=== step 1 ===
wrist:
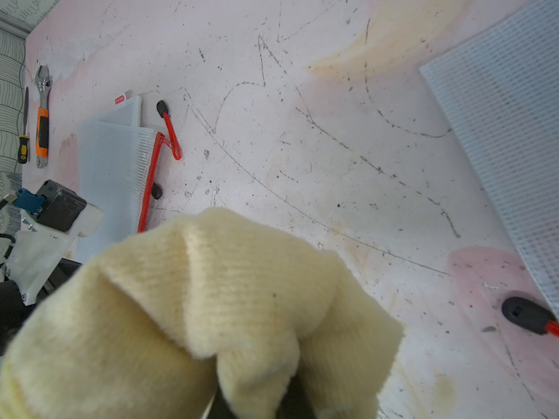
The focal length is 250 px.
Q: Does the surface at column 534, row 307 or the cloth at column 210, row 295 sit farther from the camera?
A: The surface at column 534, row 307, by depth.
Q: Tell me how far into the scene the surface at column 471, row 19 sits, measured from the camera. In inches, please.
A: The depth is 6.9 in.
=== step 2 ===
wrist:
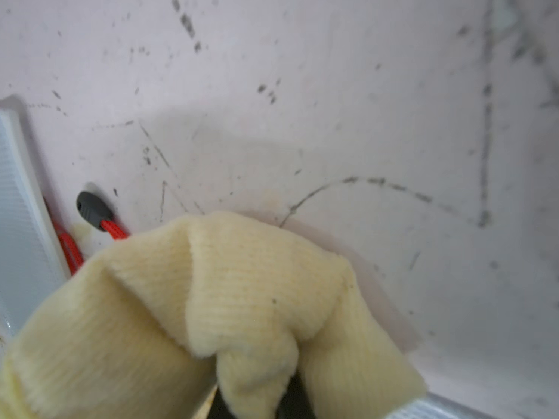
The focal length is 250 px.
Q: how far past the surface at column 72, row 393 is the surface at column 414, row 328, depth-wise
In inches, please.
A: Close to 1.1 in.
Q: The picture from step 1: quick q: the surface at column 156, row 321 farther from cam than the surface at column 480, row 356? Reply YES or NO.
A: NO
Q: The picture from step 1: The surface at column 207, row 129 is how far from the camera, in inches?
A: Estimated at 10.9 in.
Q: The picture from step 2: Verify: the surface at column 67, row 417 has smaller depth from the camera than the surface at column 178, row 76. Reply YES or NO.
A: YES
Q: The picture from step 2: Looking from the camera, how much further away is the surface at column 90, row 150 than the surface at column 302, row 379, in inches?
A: By about 1.4 in.
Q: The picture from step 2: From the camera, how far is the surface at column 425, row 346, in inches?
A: About 3.4 in from the camera.
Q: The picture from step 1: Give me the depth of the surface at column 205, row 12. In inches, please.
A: 11.1 in.
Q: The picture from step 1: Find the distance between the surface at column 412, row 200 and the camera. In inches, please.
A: Somewhere near 7.4 in.
